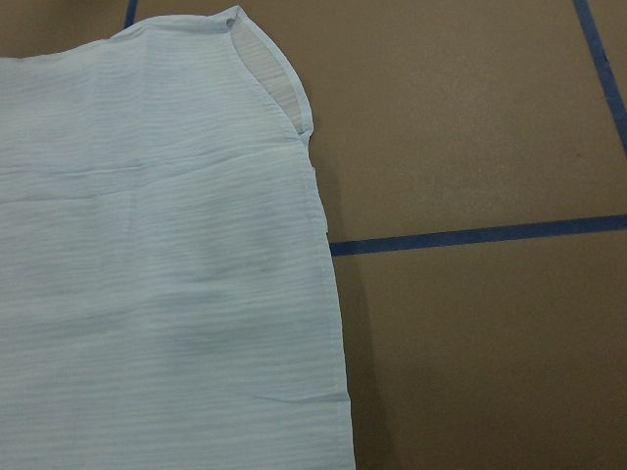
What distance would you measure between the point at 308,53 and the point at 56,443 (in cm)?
34.7

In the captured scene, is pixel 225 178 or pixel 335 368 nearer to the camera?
pixel 335 368

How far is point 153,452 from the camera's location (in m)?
0.277

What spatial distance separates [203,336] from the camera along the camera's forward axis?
0.299 metres

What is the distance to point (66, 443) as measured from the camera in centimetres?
29.1

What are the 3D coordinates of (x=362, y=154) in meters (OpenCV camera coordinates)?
(0.036, -0.059, 0.339)

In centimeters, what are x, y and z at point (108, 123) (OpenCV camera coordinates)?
(-18.2, -9.7, 39.9)

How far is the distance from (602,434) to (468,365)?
2.93 inches

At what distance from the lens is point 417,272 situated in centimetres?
29.5

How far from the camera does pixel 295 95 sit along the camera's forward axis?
1.220 feet

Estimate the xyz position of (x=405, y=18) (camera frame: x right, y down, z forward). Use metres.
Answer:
(0.077, -0.183, 0.384)

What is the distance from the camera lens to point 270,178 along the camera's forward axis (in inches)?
13.44

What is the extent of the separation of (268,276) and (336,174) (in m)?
0.092

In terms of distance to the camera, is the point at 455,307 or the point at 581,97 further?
the point at 581,97

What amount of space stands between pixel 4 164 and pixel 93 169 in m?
0.094

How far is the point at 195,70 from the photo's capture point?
406 millimetres

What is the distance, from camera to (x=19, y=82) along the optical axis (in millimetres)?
444

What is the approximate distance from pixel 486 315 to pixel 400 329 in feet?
0.173

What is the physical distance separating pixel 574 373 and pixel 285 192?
215 millimetres

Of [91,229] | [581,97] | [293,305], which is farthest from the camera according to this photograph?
[91,229]

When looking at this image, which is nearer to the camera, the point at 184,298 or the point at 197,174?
the point at 184,298

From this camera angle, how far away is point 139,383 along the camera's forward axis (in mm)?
294

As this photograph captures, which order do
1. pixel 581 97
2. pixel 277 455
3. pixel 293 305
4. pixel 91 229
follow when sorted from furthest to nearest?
pixel 91 229, pixel 581 97, pixel 293 305, pixel 277 455
